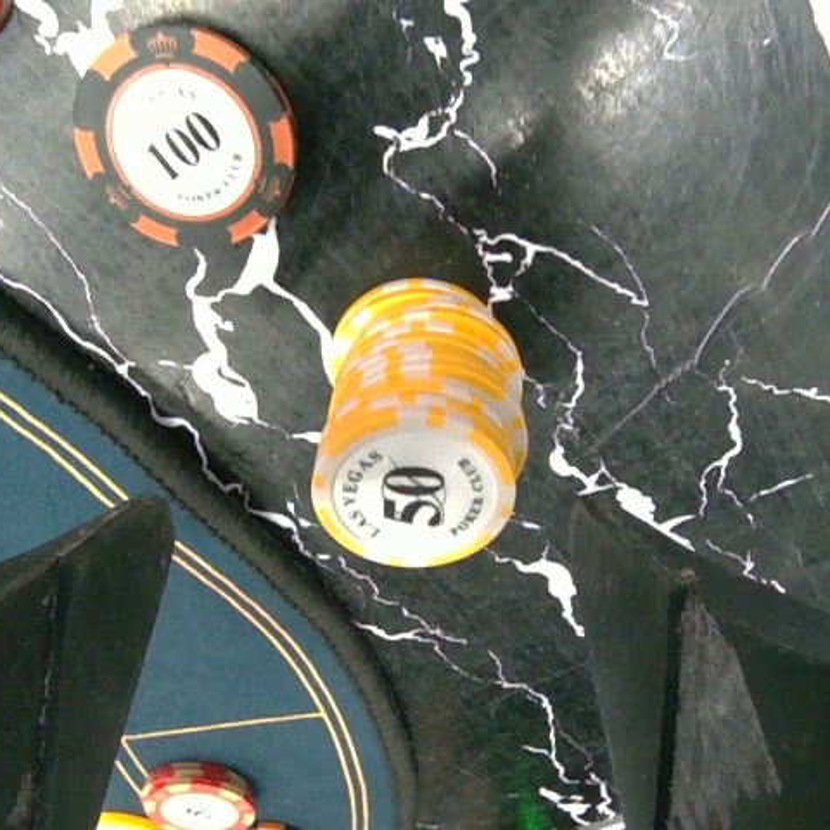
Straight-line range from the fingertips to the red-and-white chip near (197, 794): 17.4 cm.
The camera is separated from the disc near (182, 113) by 13.2 cm.
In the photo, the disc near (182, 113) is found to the left of the gripper.
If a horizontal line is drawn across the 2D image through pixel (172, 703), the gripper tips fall above it.
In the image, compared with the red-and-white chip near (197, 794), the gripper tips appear higher.
